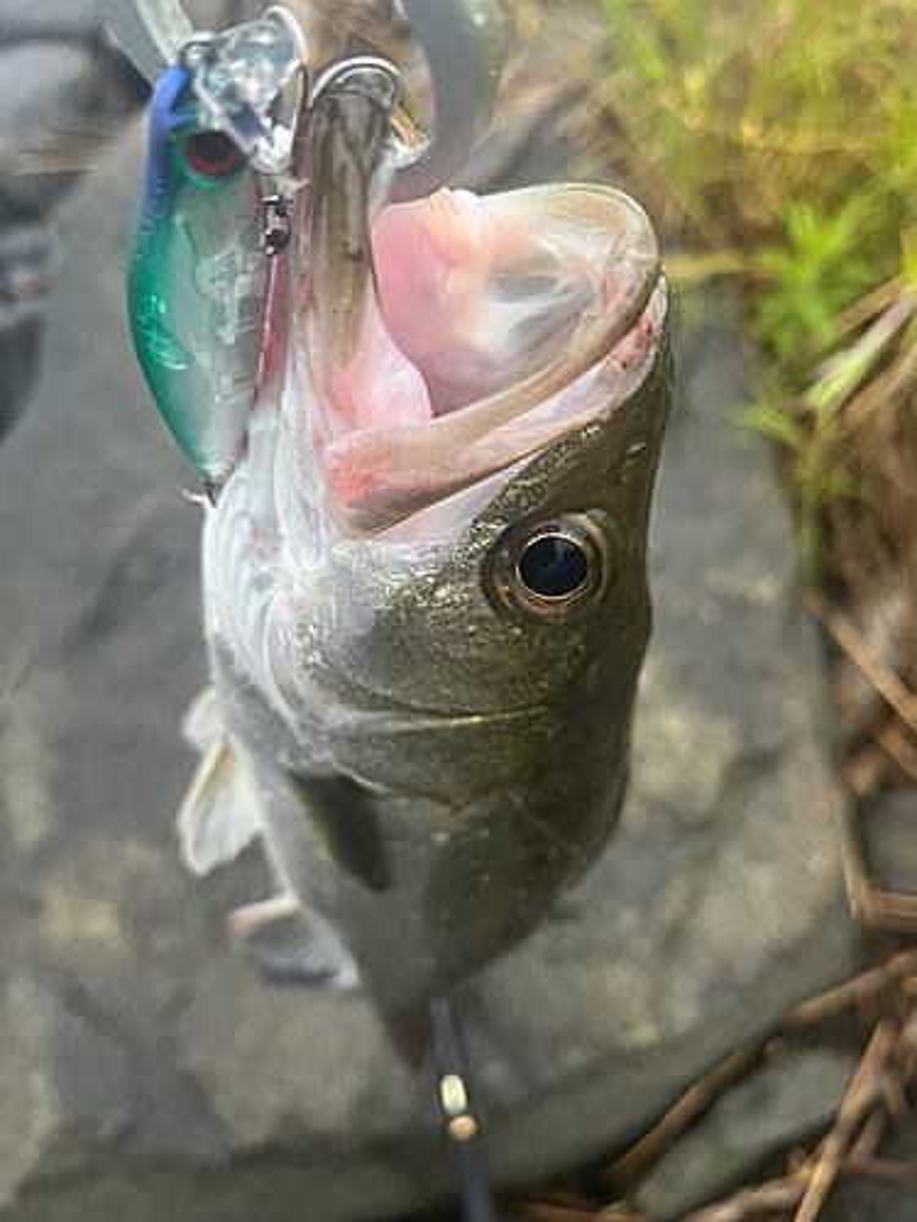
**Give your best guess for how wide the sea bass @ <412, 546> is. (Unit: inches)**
Something like 3.0 in.

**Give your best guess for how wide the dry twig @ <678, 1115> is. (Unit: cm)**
About 0.7 cm, judging by the image.

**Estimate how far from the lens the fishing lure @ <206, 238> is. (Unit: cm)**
Somewhere near 18.2 cm.

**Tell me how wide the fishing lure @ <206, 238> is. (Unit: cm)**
I'd estimate 2.0 cm.

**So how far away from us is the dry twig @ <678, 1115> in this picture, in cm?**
It's about 42.7 cm away.

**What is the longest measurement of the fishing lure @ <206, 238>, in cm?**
About 6.5 cm, I think.

